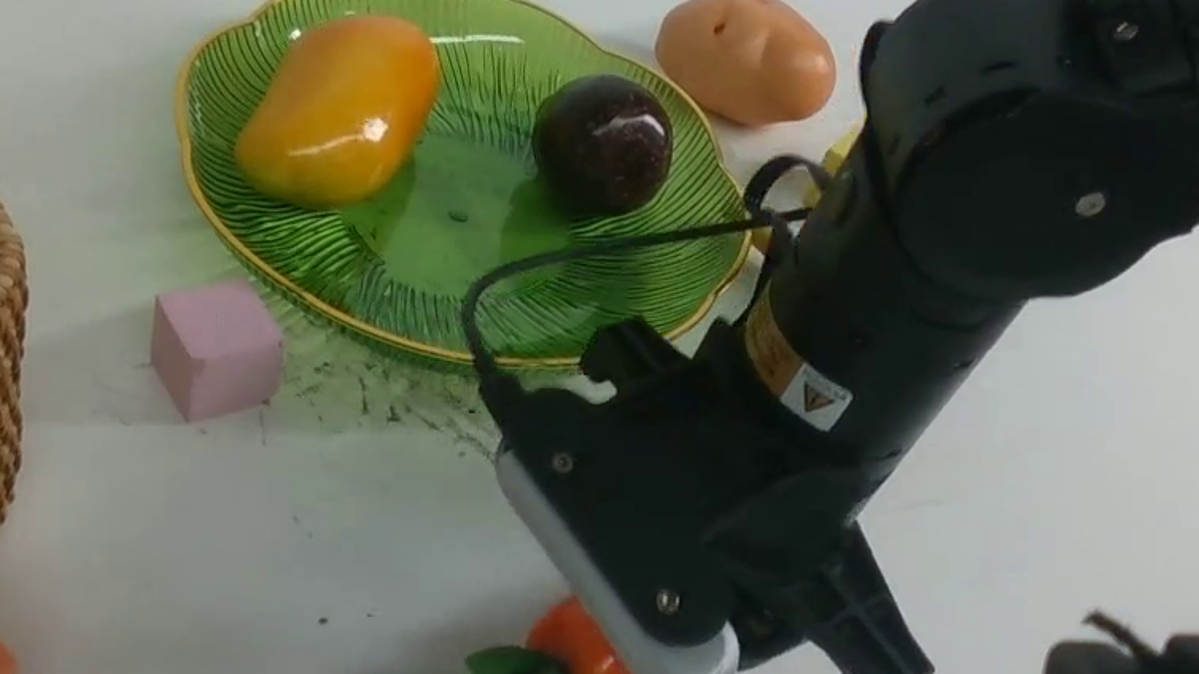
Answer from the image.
After a left-right flip of the picture, where would the potato at <743, 54> sit relative to the mango at <334, 129>: right or left?

left

To move the mango at <334, 129> onto the spot of the potato at <743, 54> by the shortest path, which way does it go in the image, right or left?

right

